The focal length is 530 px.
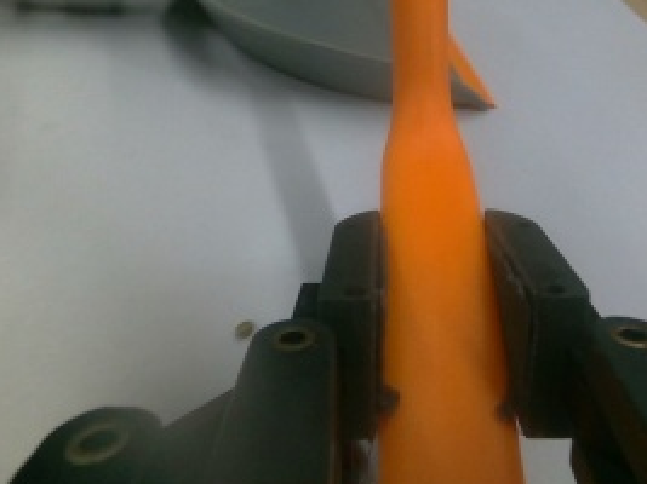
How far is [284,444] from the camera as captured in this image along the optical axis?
5.3cm

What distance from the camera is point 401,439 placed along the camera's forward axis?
0.076m

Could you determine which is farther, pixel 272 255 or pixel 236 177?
pixel 236 177

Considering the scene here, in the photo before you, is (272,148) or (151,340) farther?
(272,148)

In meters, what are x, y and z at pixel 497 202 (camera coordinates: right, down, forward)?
(0.072, -0.017, 0.211)

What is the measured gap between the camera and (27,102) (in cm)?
22.6

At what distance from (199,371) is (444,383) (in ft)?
0.309

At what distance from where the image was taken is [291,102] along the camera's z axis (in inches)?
9.58

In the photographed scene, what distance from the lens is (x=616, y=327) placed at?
68 mm

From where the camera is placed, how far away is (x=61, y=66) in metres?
0.245

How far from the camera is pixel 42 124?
21.8cm

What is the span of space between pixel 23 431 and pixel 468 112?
0.700 feet

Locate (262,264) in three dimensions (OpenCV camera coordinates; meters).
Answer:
(-0.020, 0.008, 0.181)

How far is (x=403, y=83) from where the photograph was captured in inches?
4.09

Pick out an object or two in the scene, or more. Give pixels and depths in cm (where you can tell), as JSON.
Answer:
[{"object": "orange hand brush", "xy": [425, 180], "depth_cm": 9.2}, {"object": "single stray grain", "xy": [243, 327]}, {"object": "grey dustpan", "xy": [296, 10], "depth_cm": 29.6}]

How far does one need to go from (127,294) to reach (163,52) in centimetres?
14.2

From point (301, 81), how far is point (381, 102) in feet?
0.132

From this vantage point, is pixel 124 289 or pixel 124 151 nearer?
pixel 124 289
